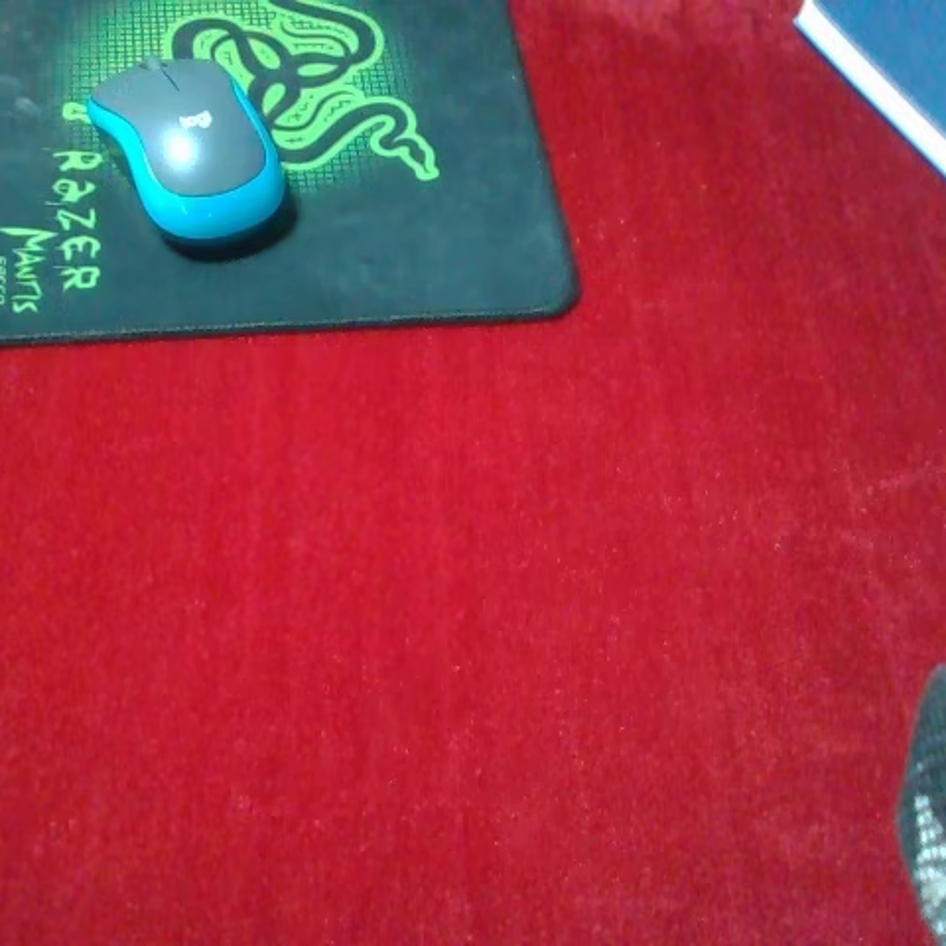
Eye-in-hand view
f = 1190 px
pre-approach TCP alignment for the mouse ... left: 5.7 centimeters and up: 0.6 centimeters
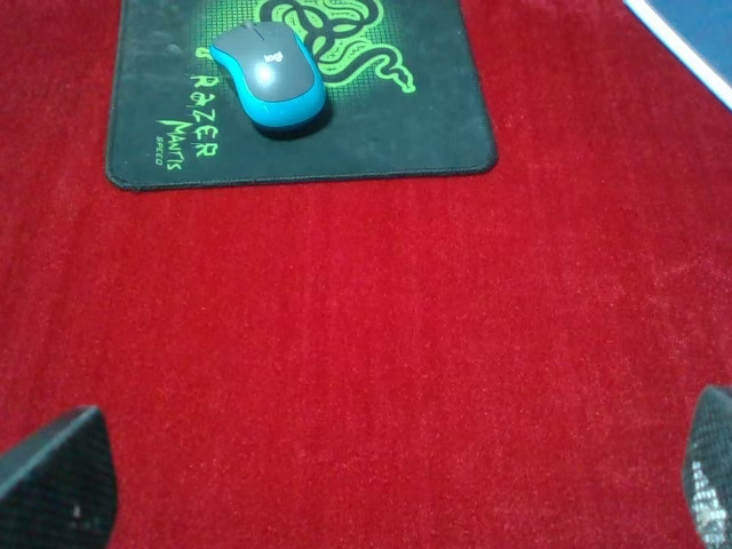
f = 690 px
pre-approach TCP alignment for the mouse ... left: 6.4 centimeters and up: 2.8 centimeters
